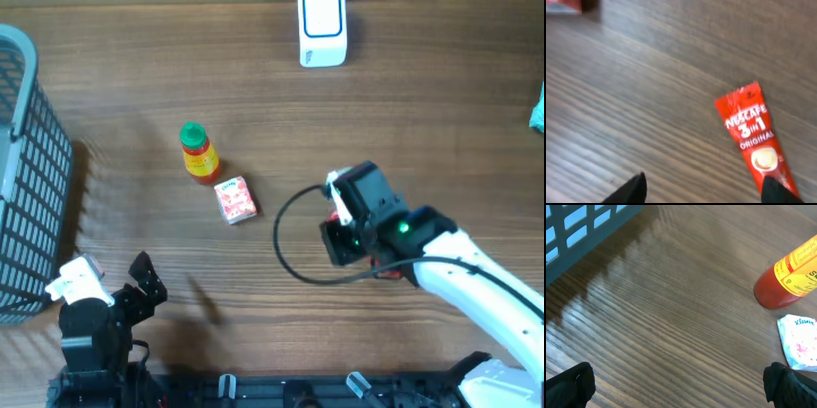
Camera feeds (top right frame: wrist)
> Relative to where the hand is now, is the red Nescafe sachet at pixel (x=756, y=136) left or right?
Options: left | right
right
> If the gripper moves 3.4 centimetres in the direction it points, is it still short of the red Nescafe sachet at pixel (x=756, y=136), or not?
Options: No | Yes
Yes
